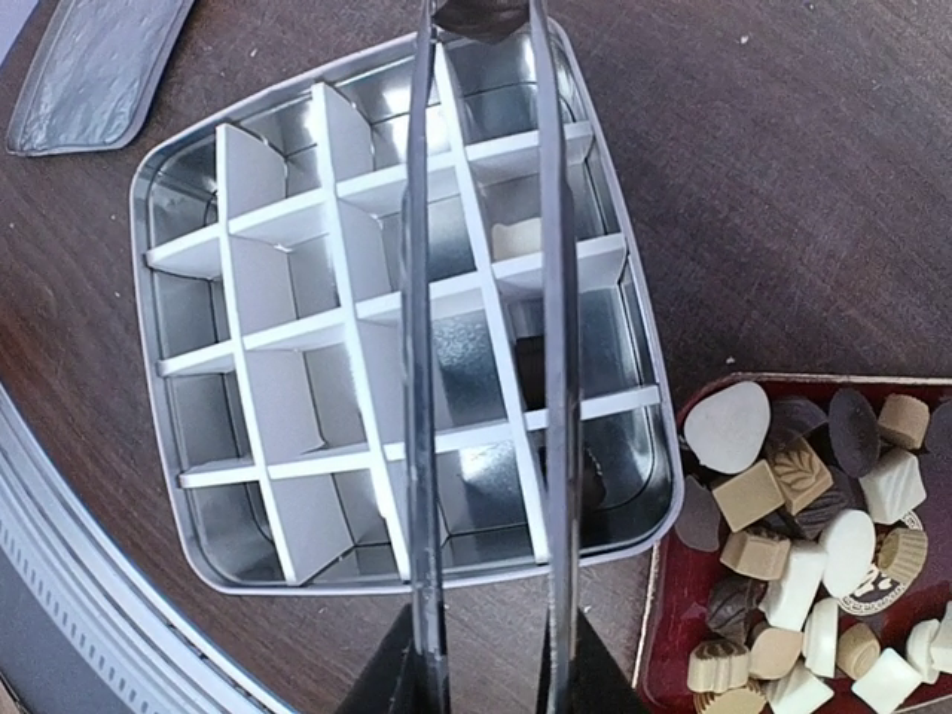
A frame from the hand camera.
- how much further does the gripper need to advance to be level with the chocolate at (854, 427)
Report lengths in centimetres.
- 7.2 cm
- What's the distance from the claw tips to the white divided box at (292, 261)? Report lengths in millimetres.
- 169 mm
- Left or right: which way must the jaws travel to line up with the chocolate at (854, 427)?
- right
